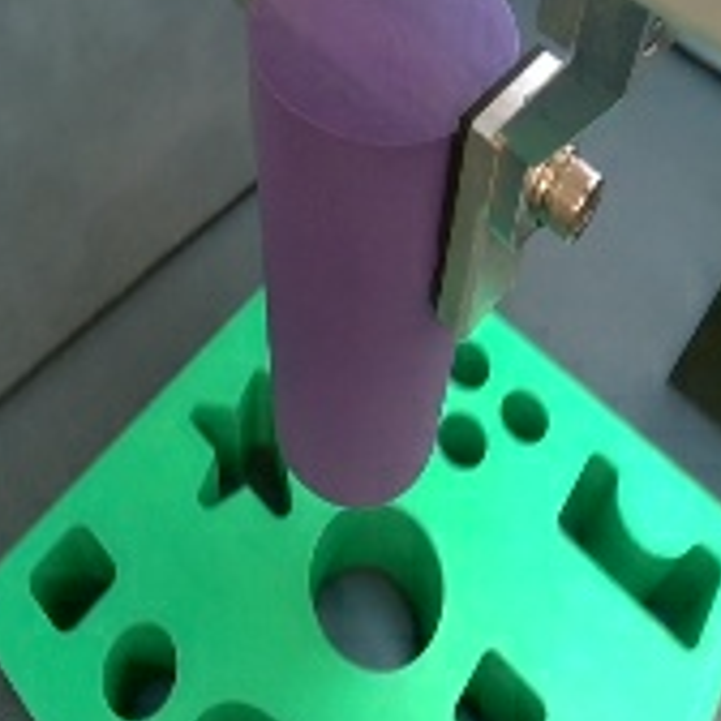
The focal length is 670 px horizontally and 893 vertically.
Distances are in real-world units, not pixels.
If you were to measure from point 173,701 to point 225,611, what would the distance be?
0.098 ft

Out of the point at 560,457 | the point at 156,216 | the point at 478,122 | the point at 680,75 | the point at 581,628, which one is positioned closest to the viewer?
the point at 478,122

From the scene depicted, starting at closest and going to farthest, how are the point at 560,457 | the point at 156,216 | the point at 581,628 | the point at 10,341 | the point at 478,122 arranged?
the point at 478,122 → the point at 581,628 → the point at 560,457 → the point at 10,341 → the point at 156,216

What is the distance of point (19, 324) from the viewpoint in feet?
1.114

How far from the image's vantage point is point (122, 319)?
371 millimetres

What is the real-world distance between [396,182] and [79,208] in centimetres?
29.2

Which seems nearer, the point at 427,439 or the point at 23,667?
the point at 427,439

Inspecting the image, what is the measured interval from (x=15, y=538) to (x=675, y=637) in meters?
0.301

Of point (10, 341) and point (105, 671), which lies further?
point (10, 341)

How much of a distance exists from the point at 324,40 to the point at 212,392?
7.73 inches

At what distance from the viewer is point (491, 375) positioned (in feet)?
1.040

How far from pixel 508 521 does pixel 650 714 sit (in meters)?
0.072

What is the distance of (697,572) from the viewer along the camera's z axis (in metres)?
0.297

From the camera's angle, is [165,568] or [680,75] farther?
[680,75]

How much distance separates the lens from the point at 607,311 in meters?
0.409

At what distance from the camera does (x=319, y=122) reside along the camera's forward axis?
110 millimetres

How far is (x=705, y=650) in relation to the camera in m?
0.267

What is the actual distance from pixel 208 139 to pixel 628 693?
30.9 cm

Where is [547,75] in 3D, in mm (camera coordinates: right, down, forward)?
(30, -34, 108)

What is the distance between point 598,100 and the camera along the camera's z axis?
0.102 meters

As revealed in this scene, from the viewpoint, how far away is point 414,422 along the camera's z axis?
0.165 metres

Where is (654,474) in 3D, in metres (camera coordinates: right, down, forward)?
(0.129, 0.037, 0.301)

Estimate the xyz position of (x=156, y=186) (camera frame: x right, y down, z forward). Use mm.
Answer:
(-118, -76, 382)
